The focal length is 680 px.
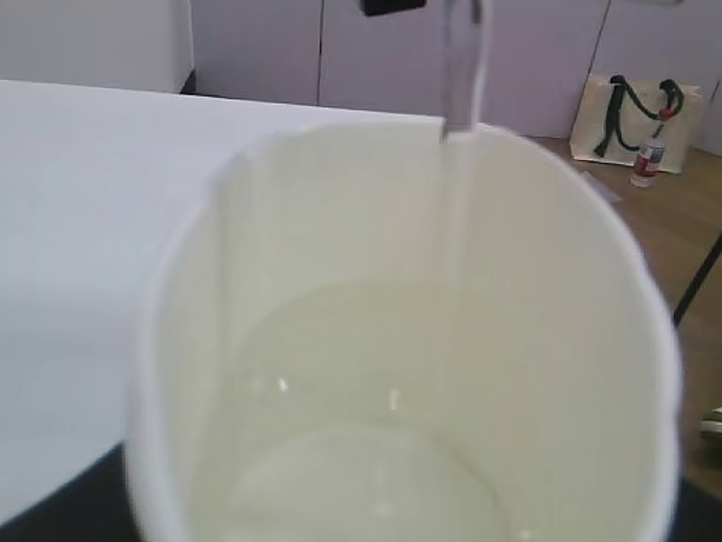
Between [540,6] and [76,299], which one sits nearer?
[76,299]

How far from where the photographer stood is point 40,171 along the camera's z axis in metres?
0.366

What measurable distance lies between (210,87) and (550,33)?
101.3 centimetres

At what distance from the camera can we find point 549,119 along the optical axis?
215.3cm

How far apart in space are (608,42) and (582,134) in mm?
289

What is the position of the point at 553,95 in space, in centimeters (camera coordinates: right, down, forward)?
(60.2, -54.9, 210.4)

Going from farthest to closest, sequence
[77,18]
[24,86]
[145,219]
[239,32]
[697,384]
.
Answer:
1. [239,32]
2. [697,384]
3. [77,18]
4. [24,86]
5. [145,219]

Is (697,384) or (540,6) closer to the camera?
(697,384)

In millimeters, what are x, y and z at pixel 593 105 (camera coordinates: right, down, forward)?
(722, -515, 2092)

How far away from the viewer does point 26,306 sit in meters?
0.280

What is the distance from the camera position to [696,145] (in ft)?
7.444

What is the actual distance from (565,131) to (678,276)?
2.236 feet

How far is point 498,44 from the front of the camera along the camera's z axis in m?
1.991

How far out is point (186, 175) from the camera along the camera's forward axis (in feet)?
1.241

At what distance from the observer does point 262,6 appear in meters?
1.817

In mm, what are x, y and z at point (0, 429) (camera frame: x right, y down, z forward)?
(-120, 52, 231)

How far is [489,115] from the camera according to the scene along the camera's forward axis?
213.1 centimetres

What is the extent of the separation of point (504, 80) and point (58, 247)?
1931mm

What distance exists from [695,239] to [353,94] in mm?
1039

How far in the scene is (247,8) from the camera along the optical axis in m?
1.815

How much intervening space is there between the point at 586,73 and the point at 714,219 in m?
0.570

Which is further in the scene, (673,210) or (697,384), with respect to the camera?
(673,210)

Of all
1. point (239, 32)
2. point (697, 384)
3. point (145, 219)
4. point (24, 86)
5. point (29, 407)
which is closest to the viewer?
point (29, 407)
